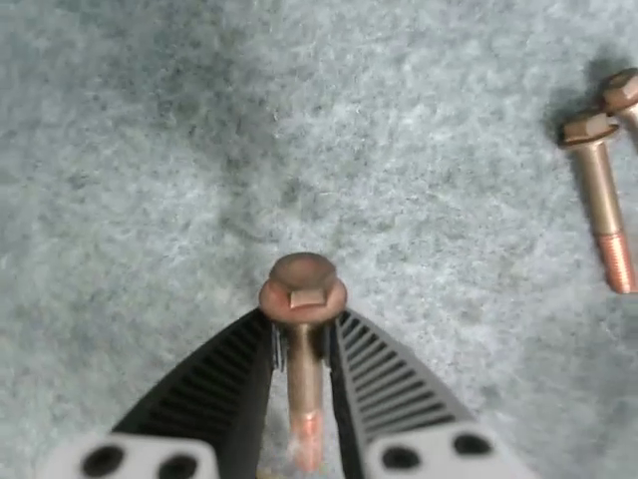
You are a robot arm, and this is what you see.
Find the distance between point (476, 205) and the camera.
7.2 inches

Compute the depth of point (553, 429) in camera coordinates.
7.8 inches

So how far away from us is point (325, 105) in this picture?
6.9 inches

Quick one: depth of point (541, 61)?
6.9 inches

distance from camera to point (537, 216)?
7.2 inches

